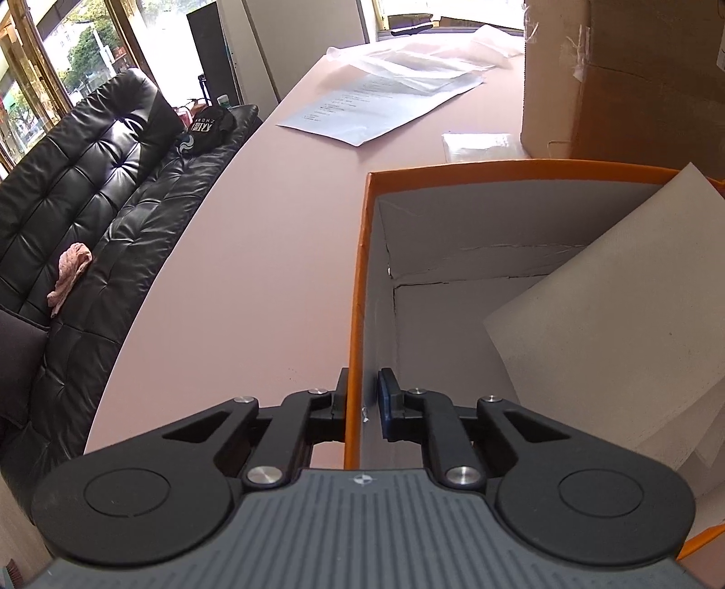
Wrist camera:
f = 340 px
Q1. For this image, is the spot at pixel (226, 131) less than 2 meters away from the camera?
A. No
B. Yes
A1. B. Yes

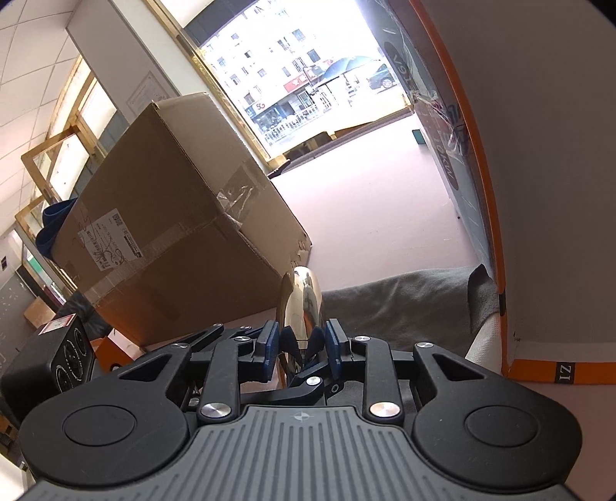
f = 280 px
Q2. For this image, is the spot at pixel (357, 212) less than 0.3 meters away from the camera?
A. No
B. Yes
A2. A. No

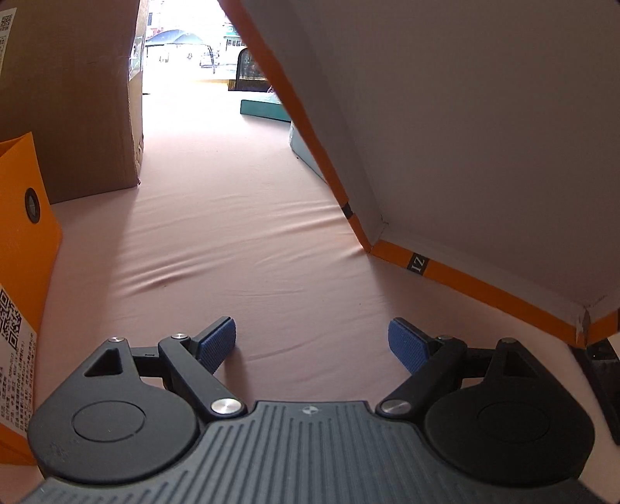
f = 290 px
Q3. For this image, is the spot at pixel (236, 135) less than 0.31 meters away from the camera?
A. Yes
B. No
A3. B. No

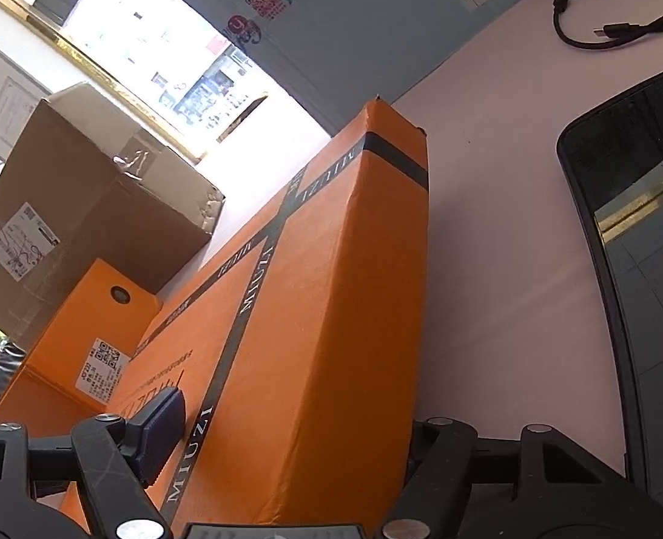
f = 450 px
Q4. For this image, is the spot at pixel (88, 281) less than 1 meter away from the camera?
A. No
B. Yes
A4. B. Yes

